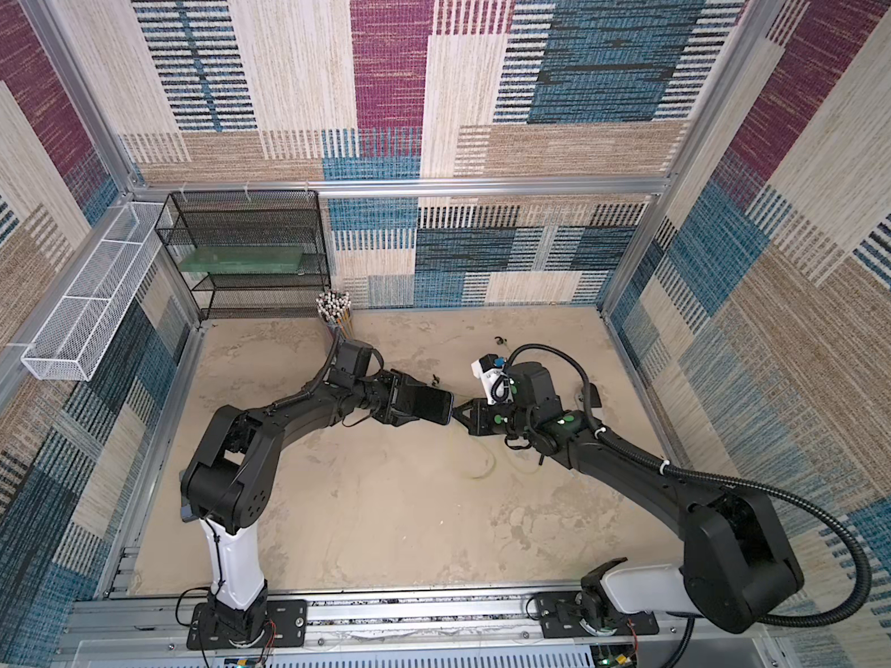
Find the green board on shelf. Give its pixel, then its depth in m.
(197, 259), 1.040 m
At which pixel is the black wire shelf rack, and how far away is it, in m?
(257, 253), 1.085 m
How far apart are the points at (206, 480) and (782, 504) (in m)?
0.917
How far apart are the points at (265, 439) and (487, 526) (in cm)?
54.0
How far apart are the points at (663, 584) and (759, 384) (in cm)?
45.9
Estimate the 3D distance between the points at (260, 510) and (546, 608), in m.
0.554
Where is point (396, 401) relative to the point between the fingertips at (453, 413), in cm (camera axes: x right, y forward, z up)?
-11.5, -2.3, 2.8
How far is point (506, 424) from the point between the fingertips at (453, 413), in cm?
14.4
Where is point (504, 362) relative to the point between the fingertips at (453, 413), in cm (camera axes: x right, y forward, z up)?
8.0, -7.9, 10.5
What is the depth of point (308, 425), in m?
0.640
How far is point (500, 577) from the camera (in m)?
0.798
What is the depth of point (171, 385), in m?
1.139
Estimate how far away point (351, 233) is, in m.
1.080
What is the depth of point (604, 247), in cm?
112.6
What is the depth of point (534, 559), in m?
0.820
